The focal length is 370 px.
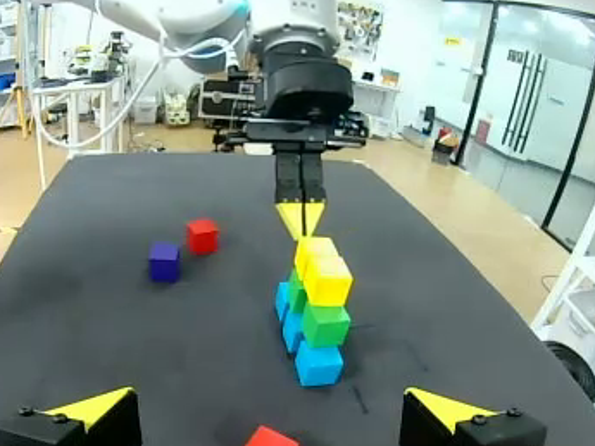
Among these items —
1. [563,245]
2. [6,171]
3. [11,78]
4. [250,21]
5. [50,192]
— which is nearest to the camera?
[250,21]

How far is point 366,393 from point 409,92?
5.136 meters

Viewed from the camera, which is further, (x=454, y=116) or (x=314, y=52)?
(x=454, y=116)

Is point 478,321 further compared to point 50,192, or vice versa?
point 50,192

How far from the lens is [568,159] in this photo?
2.797m

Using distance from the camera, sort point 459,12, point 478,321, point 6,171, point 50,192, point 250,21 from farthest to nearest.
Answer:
point 459,12
point 6,171
point 50,192
point 478,321
point 250,21

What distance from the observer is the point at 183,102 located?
369.1cm

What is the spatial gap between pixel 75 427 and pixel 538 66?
4339mm

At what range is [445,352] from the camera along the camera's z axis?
35.3 centimetres

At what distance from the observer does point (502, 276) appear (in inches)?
81.51

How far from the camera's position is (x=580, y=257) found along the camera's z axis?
1.173 meters

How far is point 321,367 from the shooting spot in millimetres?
279

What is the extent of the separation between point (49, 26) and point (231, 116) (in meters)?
2.541

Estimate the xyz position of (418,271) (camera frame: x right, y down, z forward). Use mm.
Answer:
(171, 65, 492)

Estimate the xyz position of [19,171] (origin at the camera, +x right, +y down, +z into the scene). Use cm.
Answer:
(-219.8, -49.2, 228.5)

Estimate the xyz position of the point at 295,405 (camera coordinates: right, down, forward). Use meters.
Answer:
(-0.001, 0.147, 0.269)

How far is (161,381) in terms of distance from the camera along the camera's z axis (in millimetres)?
264

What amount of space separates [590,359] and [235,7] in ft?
5.300

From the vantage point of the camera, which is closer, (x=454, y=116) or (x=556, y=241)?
(x=556, y=241)

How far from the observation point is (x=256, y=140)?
1.084 ft

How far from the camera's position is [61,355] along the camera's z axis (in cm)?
25.8

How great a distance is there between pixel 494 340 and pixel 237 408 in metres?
0.316

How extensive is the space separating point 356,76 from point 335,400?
481.0cm
